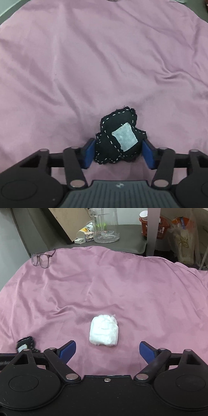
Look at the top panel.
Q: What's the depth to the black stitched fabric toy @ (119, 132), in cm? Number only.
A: 13.4
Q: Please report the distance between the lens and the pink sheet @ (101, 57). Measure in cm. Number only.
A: 19.3
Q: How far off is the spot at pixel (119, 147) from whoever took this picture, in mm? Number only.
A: 130
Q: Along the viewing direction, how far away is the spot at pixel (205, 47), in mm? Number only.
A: 213
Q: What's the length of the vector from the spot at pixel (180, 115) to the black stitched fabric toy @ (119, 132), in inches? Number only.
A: 3.7
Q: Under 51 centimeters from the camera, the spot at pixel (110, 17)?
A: yes
